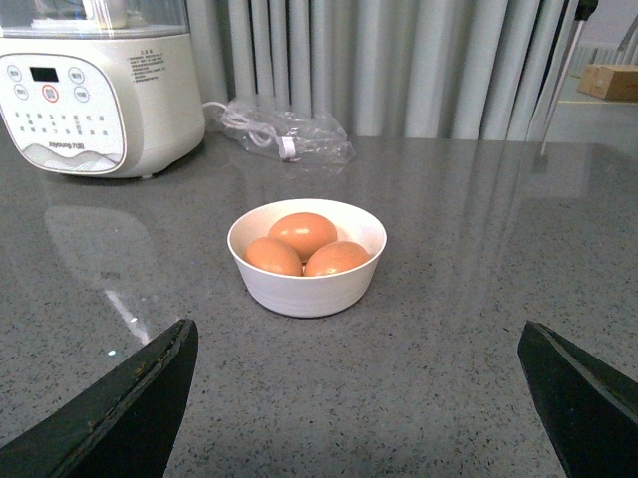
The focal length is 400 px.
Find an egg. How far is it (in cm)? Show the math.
Position in the image: (340, 256)
Edge pixels: (305, 267), (362, 248)
Span in pixels = sqrt((362 - 305)^2 + (267 - 248)^2) = 60 px
Physical span ≈ 4.4 cm
Distance = focal length * physical span / span in pixels = 400 * 4.4 / 60 = 29.3 cm
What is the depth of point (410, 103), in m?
0.69
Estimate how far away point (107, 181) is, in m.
0.51
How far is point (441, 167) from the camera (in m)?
0.57
